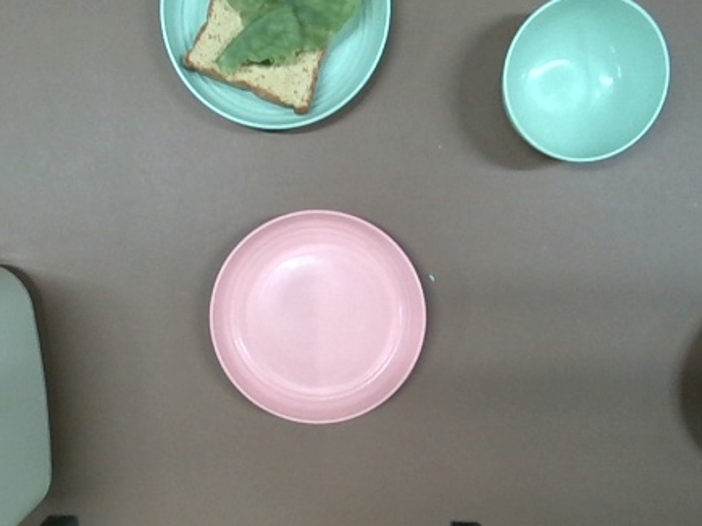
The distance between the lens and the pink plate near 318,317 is 24in.
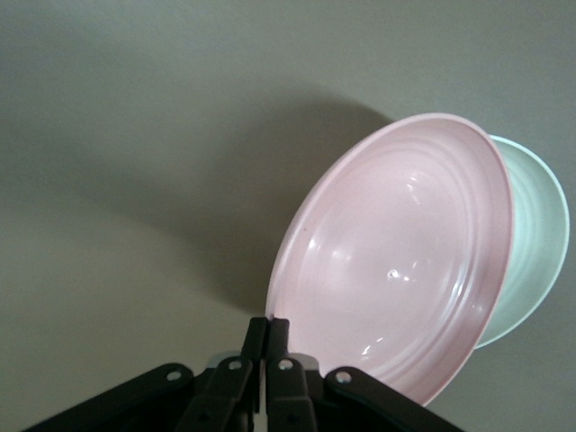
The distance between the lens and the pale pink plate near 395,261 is 8in.
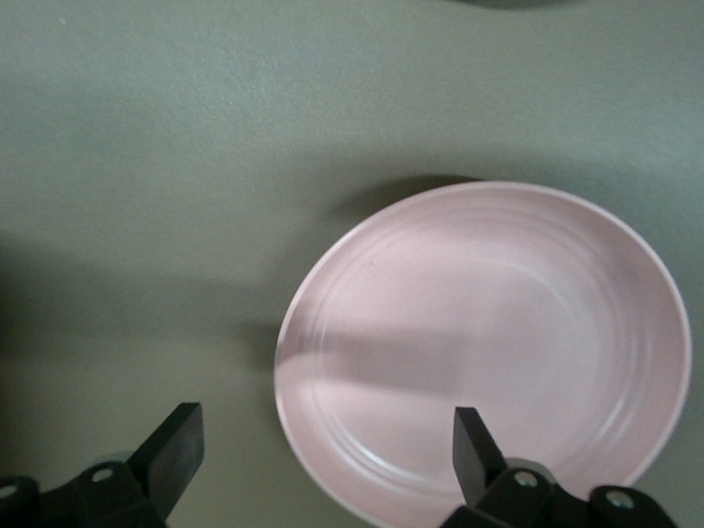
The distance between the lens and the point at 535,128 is 8in.
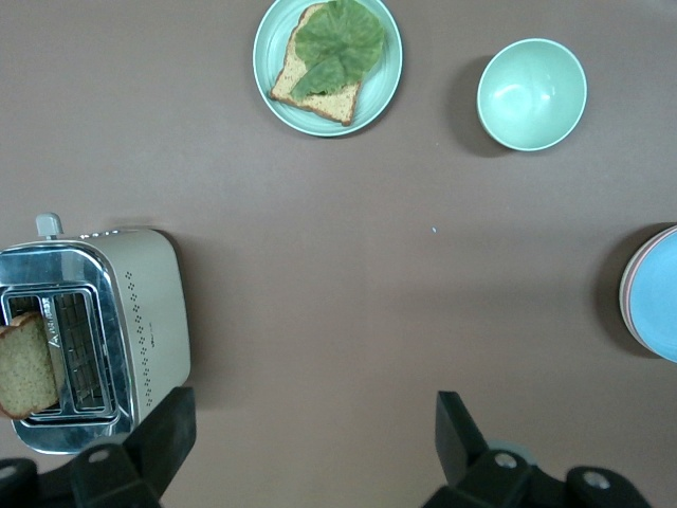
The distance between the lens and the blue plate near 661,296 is 22in.
